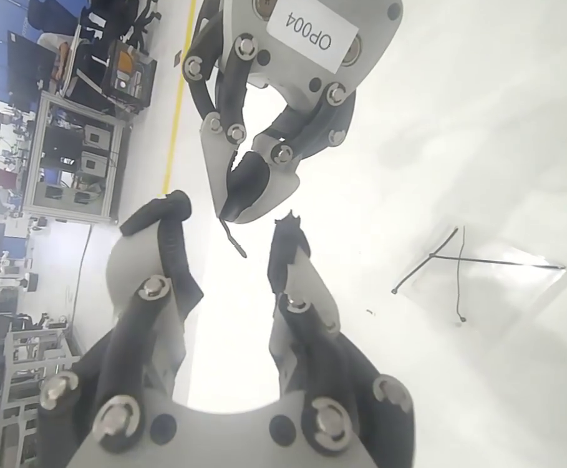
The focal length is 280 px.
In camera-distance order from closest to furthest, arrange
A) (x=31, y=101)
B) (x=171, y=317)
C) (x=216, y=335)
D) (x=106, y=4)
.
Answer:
(x=171, y=317) → (x=216, y=335) → (x=31, y=101) → (x=106, y=4)

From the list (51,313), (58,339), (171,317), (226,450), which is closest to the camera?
(226,450)

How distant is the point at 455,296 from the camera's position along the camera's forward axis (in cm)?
33.7

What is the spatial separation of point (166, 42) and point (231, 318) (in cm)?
301.9

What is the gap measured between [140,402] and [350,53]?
15.9 cm

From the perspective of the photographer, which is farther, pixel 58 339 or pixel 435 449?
pixel 58 339

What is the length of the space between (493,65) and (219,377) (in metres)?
0.614

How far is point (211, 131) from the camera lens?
13.8 cm

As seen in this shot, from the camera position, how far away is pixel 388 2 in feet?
0.439

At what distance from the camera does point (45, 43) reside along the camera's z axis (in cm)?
220.2

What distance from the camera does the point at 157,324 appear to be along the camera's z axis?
78 mm

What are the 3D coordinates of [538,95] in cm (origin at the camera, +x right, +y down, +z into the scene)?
(23.0, -13.0, 31.8)

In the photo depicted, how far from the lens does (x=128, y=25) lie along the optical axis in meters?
2.790

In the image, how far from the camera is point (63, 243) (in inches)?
169.07

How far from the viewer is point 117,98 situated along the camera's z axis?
8.363 feet

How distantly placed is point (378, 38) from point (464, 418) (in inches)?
13.75

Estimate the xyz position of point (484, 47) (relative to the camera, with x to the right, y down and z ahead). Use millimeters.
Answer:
(206, -199, 349)

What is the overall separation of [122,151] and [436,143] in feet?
11.208

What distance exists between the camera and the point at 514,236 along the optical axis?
0.315 metres

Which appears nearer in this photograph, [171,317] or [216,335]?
[171,317]

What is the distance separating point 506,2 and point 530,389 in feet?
1.238

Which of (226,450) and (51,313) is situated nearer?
(226,450)

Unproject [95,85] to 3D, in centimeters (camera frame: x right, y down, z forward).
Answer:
(-189.9, -150.3, 245.4)
